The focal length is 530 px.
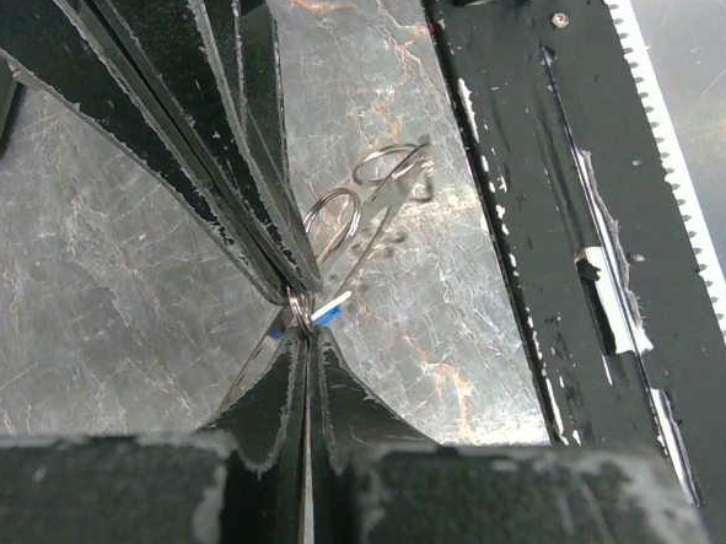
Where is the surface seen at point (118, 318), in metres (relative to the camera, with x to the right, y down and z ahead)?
(-0.162, 0.031, 0.339)

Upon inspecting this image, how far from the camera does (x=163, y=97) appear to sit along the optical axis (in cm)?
9.4

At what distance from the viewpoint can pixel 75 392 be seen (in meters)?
0.332

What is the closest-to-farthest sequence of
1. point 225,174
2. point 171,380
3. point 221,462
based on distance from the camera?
point 221,462, point 225,174, point 171,380

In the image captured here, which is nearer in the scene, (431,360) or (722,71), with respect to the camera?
(431,360)

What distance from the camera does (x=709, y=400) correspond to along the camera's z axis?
1.137 feet

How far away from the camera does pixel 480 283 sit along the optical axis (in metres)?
0.353

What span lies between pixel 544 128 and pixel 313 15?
17.7 cm

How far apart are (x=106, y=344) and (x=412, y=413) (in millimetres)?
204

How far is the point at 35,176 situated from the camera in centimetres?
34.8

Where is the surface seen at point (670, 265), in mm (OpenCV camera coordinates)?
(195, -4, 356)

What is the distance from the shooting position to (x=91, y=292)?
13.39 inches

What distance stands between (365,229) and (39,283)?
0.222 metres

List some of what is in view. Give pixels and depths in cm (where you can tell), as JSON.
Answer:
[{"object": "small blue-headed key", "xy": [328, 306], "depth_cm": 34.0}, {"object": "keyring", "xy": [334, 220]}]

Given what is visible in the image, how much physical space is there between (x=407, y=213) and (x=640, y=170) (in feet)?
0.508

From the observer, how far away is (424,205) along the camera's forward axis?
1.172 ft

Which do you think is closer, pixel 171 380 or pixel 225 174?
pixel 225 174

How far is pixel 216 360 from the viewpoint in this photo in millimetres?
339
